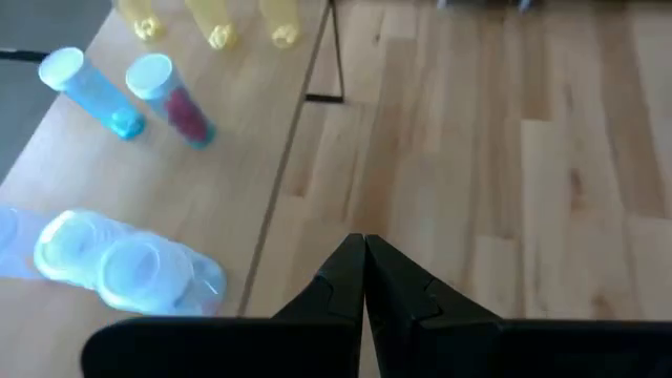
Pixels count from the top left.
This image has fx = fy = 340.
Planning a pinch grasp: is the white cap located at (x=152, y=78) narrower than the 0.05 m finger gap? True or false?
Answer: True
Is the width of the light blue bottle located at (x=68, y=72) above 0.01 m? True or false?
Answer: True
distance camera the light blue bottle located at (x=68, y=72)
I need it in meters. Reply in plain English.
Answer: The depth is 0.189 m.
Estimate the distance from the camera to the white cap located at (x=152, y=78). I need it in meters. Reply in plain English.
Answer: Looks like 0.184 m.
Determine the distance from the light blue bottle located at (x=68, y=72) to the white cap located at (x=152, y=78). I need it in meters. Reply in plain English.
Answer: Somewhere around 0.051 m.
